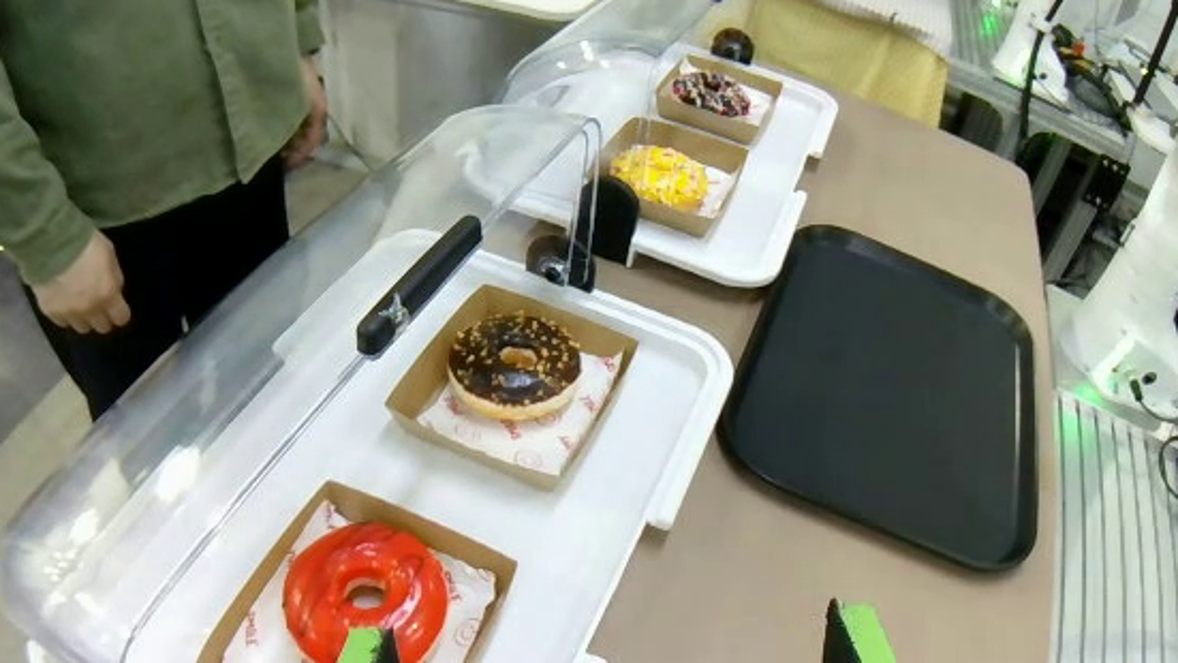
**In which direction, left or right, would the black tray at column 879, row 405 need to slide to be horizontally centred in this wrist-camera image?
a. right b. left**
b. left

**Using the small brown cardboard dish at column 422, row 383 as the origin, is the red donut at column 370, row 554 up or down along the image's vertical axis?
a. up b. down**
b. down

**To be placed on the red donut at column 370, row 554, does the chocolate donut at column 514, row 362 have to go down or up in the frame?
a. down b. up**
a. down

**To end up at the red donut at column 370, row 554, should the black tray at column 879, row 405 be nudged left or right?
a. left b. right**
a. left

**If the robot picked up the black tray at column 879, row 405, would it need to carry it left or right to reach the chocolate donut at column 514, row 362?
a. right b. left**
b. left

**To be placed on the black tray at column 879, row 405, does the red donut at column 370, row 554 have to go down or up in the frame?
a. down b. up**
b. up

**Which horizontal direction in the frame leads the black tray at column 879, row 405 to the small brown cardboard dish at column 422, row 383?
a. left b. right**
a. left

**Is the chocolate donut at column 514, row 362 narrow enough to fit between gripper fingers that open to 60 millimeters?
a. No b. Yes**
a. No

